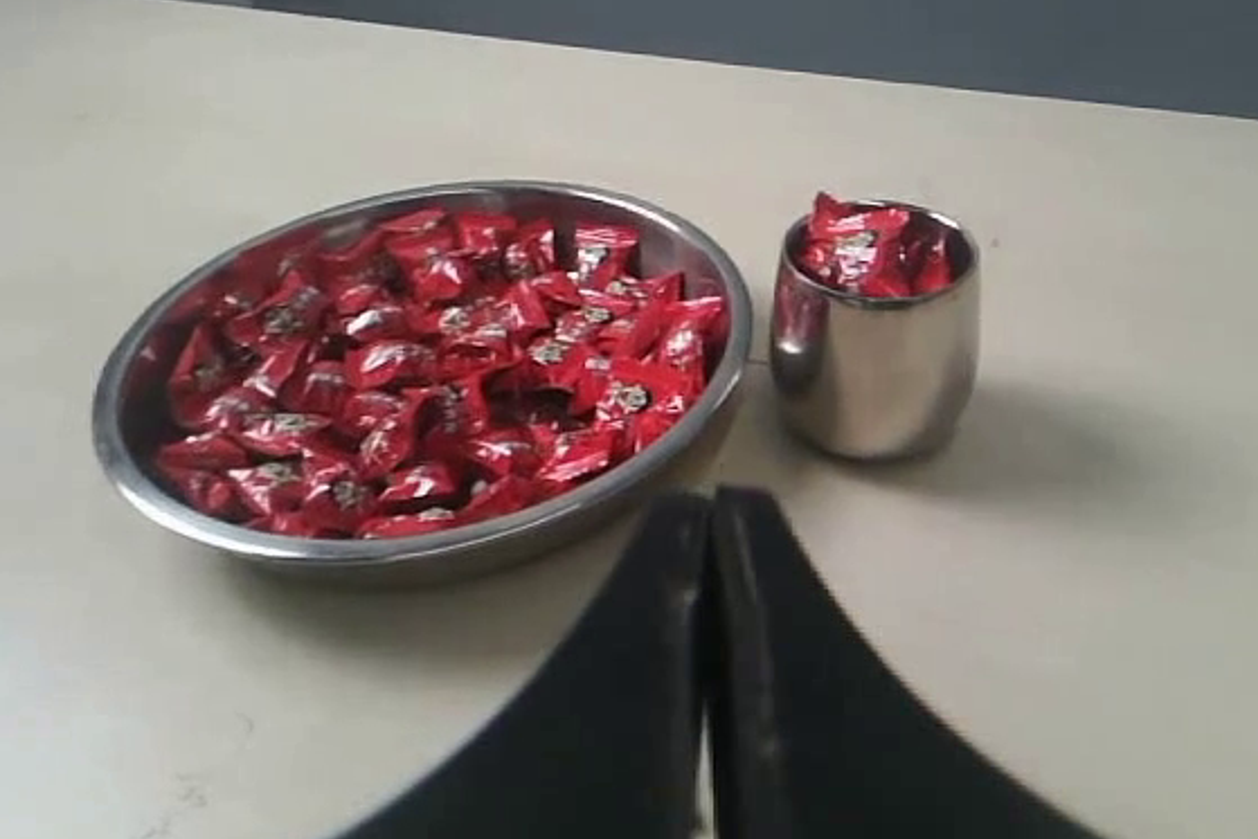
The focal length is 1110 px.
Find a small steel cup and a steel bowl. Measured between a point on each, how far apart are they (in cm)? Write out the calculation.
Small steel cup: at (872, 374), depth ≈ 36.5 cm
Steel bowl: at (127, 421), depth ≈ 37.7 cm
Offset in the image plane ≈ 25.0 cm
Depth offset = 37.7 - 36.5 = 1.2 cm
Distance = sqrt(offset in the image plane^2 + depth offset^2) = sqrt(25.0^2 + 1.2^2) = 25.0 cm
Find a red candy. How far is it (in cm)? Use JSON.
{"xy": [412, 376], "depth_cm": 42.4}
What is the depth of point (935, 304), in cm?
35.5
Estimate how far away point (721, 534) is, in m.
0.104
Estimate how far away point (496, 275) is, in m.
0.482
